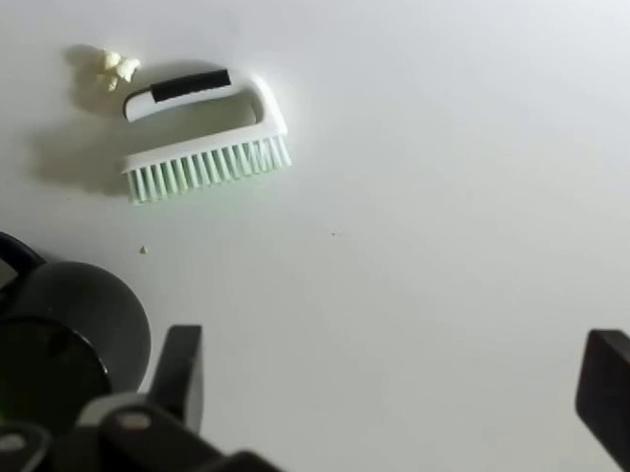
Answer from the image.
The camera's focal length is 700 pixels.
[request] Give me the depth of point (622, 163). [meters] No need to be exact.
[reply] 0.46
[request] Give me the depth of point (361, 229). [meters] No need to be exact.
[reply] 0.46
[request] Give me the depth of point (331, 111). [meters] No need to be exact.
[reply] 0.45
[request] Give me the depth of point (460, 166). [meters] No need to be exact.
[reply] 0.46
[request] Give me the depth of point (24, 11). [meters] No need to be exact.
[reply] 0.42
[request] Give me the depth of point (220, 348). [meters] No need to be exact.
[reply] 0.48
